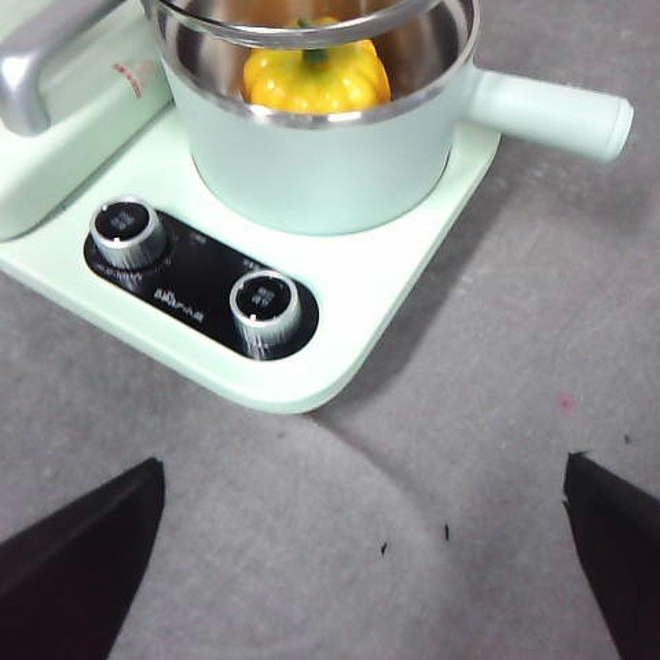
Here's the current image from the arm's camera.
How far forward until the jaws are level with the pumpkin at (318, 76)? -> Around 24.8 cm to go.
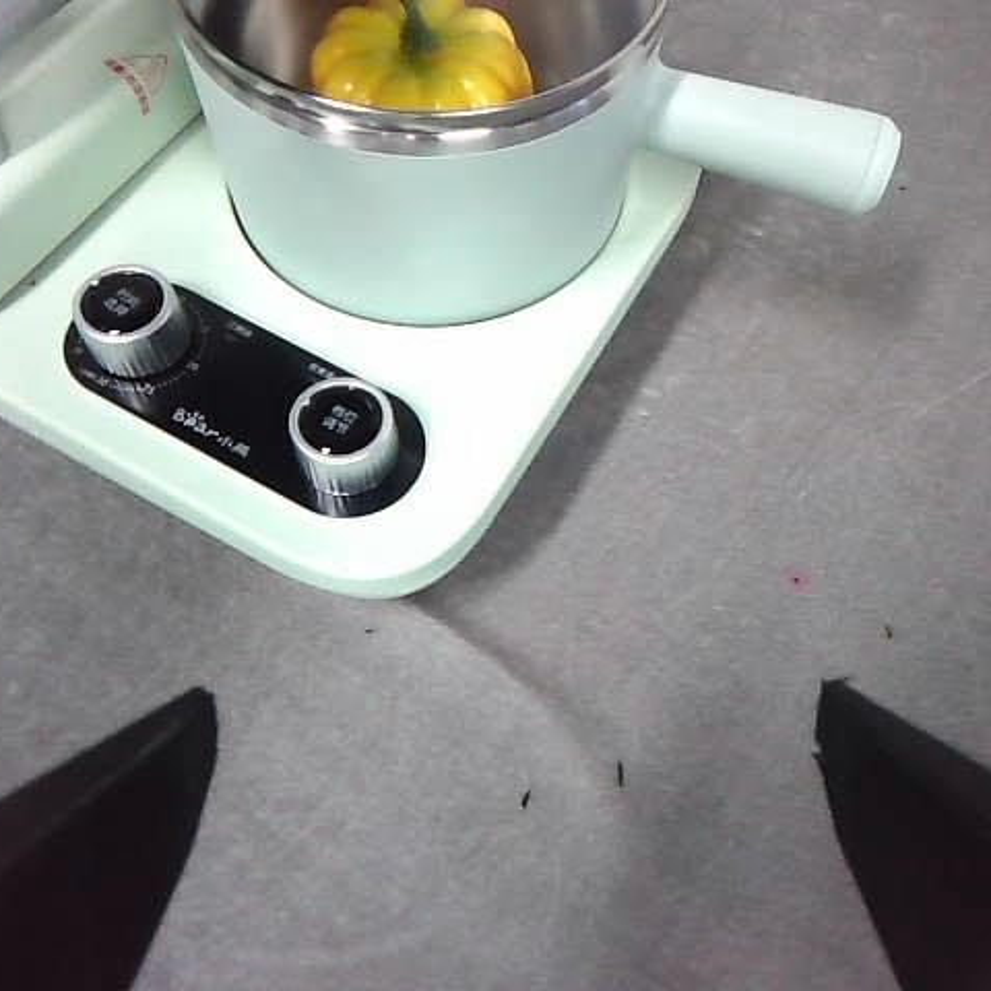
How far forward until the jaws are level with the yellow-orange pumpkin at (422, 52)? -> Around 25.2 cm to go.
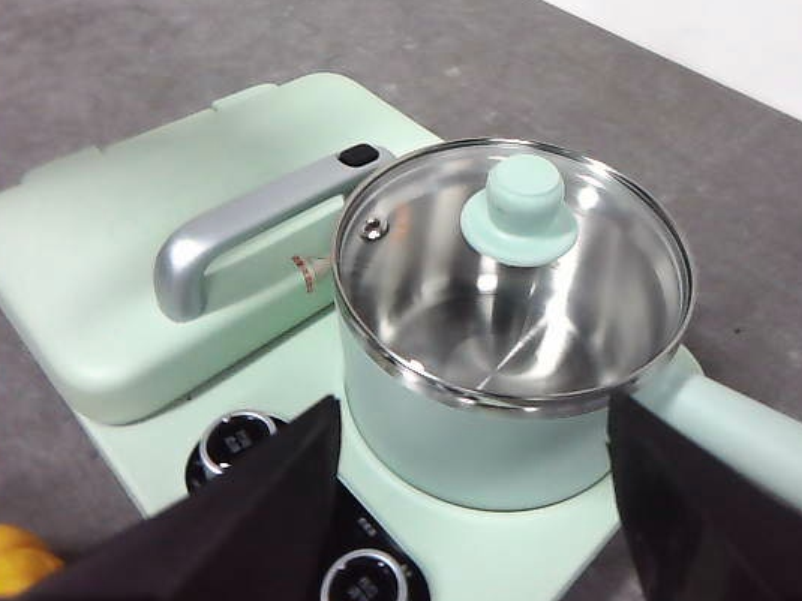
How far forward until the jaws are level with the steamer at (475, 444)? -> Around 11.7 cm to go.
